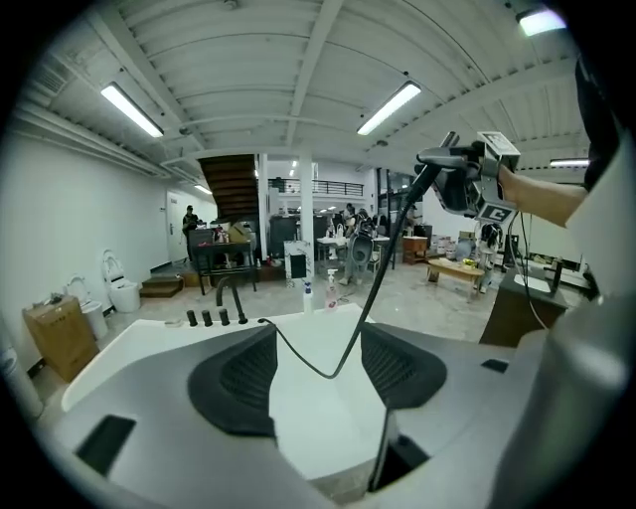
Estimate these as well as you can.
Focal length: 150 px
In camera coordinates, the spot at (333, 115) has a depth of 1.84 m.
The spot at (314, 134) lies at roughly 2.39 m from the camera.
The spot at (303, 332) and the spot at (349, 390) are 0.38 m apart.
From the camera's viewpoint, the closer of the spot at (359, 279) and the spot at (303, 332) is the spot at (303, 332).
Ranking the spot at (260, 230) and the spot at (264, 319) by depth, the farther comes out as the spot at (260, 230).
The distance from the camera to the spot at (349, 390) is 0.40 m.
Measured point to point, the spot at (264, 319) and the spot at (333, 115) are 2.81 m apart.
